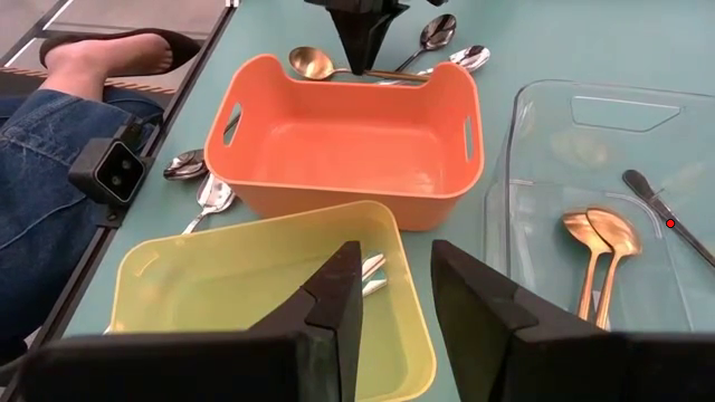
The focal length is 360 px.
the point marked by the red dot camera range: 316 mm
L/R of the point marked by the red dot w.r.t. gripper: right
